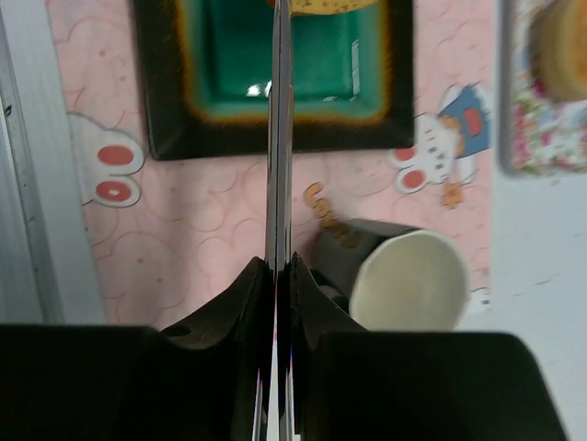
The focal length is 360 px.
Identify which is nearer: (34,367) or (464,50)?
(34,367)

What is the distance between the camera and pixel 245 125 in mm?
265

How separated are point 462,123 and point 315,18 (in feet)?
0.549

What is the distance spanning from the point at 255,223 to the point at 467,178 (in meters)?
0.211

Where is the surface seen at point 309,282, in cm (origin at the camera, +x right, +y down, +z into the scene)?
(0.5, 1.8, 11.2)

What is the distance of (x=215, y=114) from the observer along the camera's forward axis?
0.851 feet

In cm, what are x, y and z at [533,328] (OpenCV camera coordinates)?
(27.5, 11.8, 40.8)

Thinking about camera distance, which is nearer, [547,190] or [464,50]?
[464,50]

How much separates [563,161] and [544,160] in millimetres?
27

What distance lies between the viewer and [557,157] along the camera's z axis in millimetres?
374

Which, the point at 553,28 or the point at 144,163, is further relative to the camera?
the point at 553,28

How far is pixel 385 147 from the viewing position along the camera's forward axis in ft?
0.951

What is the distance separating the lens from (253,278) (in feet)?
0.380

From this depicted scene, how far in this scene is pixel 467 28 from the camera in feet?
1.059

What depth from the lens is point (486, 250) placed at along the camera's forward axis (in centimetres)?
37.0

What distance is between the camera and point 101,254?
0.873ft

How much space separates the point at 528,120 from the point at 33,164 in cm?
43.5
